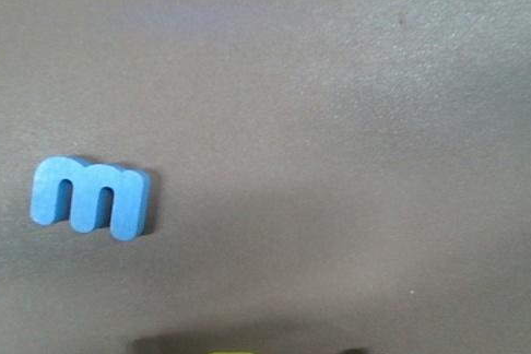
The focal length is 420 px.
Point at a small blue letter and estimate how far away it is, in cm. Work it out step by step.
Pixel: (60, 173)
Endpoints: (33, 186), (146, 208)
Size in the image = √((146 - 33)² + (208 - 186)²) = 115 px
Real size ≈ 3.8 cm
Depth = focal length · real size / size in the image = 420 · 3.8 / 115 = 13.9 cm
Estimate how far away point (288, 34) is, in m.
0.139
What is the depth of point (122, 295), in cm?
15.3
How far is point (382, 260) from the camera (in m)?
0.149
